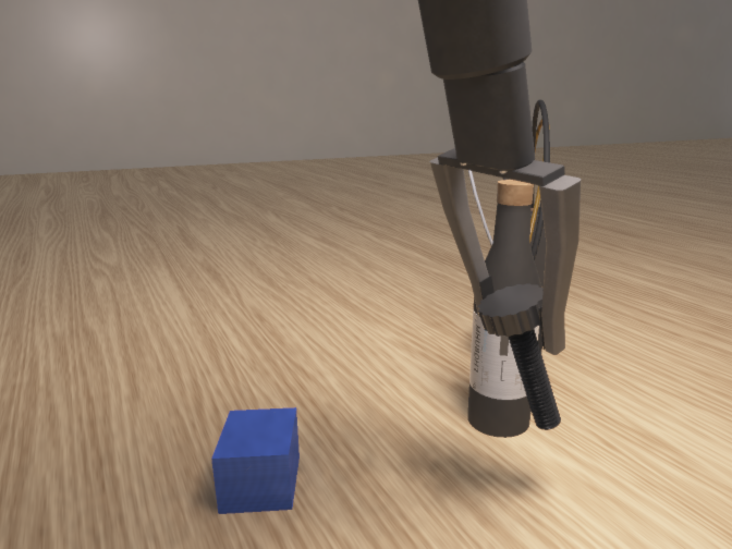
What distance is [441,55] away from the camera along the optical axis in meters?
0.275

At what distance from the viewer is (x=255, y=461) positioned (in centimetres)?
40.0

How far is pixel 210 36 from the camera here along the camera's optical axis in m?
2.390

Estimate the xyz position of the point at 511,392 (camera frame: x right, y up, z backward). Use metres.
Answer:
(0.131, -0.106, -0.476)

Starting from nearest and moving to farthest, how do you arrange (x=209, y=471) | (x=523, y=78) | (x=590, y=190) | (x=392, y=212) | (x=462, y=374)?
(x=523, y=78) < (x=209, y=471) < (x=462, y=374) < (x=392, y=212) < (x=590, y=190)

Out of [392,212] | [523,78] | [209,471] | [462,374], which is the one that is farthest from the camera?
[392,212]

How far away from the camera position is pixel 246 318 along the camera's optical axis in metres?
0.775

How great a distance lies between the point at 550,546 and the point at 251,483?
0.722 feet

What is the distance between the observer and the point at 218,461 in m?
0.398

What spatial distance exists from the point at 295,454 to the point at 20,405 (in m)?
0.316

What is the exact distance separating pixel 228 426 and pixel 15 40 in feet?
7.469

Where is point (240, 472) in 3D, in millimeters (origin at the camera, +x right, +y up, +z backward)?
(-91, -145, -402)

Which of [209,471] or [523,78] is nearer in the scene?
[523,78]

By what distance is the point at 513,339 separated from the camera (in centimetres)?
37.3

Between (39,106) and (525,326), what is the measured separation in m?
2.396

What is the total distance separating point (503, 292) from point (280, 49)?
8.019 ft

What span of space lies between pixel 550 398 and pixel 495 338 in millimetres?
88

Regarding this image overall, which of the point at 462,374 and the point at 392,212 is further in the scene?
the point at 392,212

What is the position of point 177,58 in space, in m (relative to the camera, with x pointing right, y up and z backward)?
(-0.798, 0.920, -2.355)

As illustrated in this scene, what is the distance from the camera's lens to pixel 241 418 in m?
0.445

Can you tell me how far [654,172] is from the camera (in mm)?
2250

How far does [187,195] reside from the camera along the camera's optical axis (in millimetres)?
1745
